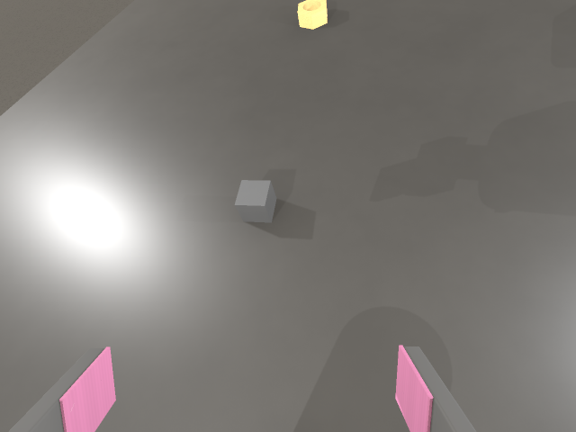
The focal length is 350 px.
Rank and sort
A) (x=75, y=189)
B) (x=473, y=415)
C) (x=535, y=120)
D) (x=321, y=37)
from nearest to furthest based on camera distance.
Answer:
(x=473, y=415) → (x=535, y=120) → (x=75, y=189) → (x=321, y=37)

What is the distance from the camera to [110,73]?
0.51 meters

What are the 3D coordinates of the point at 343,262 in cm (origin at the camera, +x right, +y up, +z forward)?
(4.5, -3.8, 28.4)

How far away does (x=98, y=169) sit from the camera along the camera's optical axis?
0.40 metres

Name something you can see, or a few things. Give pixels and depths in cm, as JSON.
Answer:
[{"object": "block", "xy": [256, 201], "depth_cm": 29.9}, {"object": "nut", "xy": [314, 16], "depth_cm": 46.5}]

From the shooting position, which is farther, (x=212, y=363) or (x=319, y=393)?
(x=212, y=363)

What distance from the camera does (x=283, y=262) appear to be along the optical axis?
294 millimetres

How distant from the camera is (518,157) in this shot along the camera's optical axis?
309 mm

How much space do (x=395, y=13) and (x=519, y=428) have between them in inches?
18.64

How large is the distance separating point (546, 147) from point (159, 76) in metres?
0.46

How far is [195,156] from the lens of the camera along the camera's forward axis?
1.256 feet

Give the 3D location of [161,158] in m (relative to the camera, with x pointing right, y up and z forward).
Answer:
(-0.142, 0.064, 0.390)

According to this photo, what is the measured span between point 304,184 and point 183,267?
5.31 inches

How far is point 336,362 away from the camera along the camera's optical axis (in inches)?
9.62

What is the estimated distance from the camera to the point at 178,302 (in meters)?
0.29

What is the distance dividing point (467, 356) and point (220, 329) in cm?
17.6

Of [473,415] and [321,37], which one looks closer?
[473,415]

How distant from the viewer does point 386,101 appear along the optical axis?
0.38 meters
